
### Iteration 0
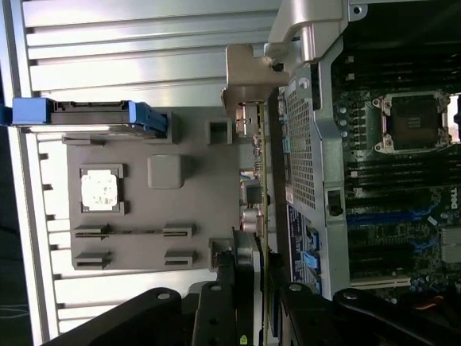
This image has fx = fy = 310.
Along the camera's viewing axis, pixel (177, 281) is 41.4 centimetres out.
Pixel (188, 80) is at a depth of 39.8 centimetres.

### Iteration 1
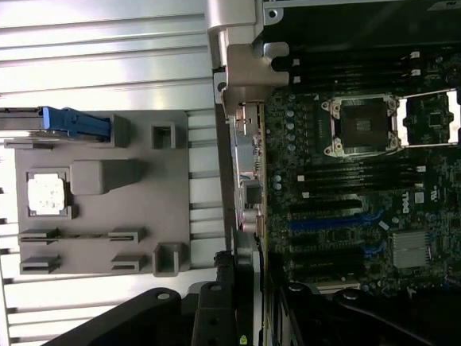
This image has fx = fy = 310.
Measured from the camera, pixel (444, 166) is 38.8 centimetres away.

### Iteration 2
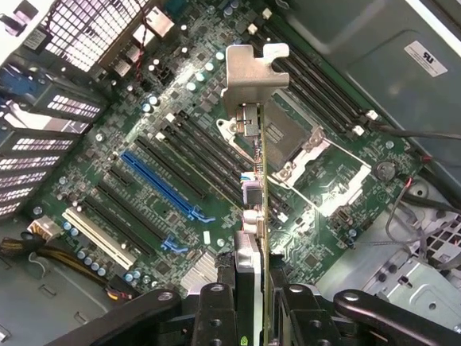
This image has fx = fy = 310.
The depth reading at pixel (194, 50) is 31.2 centimetres.
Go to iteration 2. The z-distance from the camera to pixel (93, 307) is 29.5 centimetres.
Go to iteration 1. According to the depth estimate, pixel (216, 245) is 40.8 centimetres from the camera.
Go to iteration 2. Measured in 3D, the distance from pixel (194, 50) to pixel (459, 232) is 32.5 centimetres.
